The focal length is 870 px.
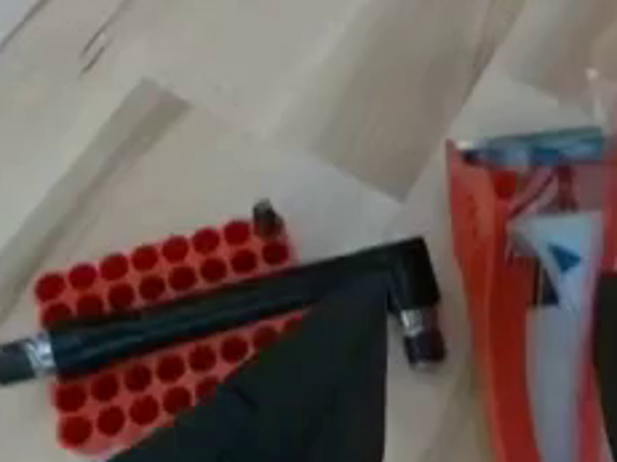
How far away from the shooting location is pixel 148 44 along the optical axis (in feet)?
0.874

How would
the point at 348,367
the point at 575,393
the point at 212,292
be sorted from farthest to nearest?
the point at 212,292, the point at 575,393, the point at 348,367

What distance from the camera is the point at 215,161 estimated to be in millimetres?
251

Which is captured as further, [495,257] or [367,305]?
[495,257]

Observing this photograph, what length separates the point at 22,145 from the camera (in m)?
0.256

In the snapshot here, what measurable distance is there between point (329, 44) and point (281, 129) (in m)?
0.033

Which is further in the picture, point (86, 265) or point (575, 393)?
point (86, 265)

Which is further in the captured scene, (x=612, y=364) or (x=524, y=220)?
(x=524, y=220)

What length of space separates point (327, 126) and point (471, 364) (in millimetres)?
80

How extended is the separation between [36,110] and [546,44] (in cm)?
15.4

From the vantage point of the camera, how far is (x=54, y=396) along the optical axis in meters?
0.215

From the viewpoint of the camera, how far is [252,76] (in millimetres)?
260

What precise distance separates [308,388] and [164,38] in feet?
0.690

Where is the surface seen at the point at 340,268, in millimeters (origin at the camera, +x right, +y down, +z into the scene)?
(9, 9, 220)

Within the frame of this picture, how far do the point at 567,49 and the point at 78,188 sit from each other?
151 millimetres

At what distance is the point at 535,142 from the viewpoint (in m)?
0.236

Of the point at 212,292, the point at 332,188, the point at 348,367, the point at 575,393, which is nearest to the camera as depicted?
the point at 348,367

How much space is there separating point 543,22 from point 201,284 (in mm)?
133

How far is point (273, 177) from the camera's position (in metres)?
0.248

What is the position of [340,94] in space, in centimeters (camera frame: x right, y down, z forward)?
(1.0, -4.1, 25.6)

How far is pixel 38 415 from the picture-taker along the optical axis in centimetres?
22.8

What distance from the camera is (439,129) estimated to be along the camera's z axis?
0.821 feet

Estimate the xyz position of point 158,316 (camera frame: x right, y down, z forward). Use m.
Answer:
(-0.035, 0.020, 0.216)
